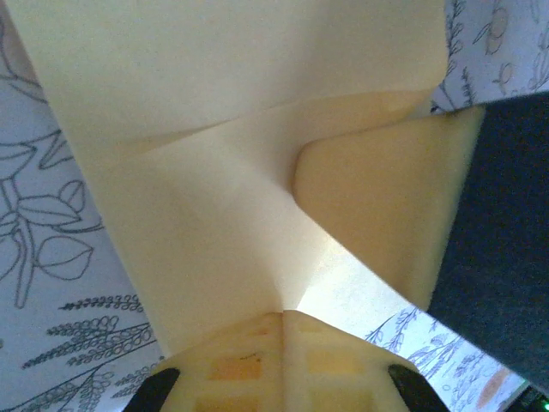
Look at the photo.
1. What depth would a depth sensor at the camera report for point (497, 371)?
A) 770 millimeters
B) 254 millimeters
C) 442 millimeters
B
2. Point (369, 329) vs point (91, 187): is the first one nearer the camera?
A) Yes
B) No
B
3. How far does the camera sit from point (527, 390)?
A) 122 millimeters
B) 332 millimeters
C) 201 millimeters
B
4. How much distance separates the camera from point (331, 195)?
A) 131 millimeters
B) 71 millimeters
B
